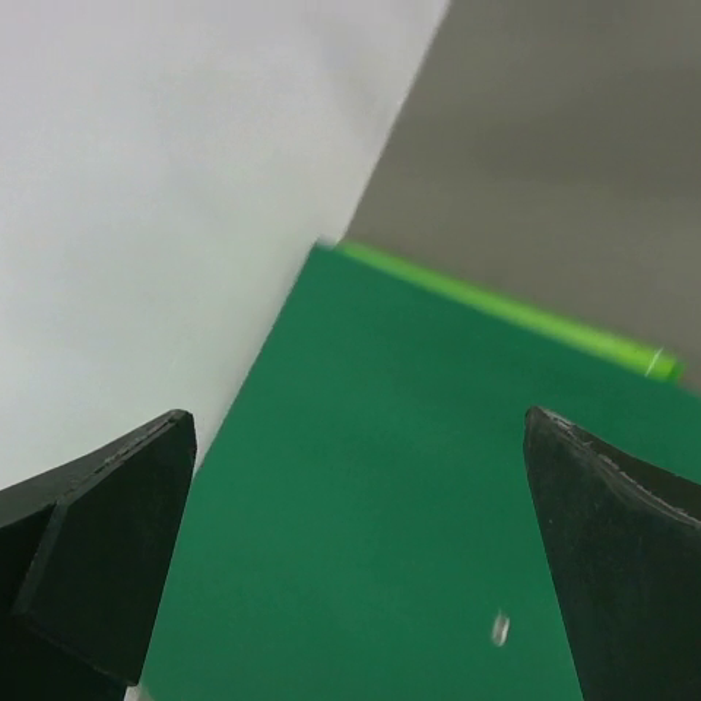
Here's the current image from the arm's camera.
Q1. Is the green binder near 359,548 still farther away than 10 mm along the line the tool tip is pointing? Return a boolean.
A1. true

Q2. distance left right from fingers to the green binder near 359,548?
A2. 3 mm right

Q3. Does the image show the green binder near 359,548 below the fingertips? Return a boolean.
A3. true

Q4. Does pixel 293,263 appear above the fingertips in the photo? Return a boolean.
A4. true

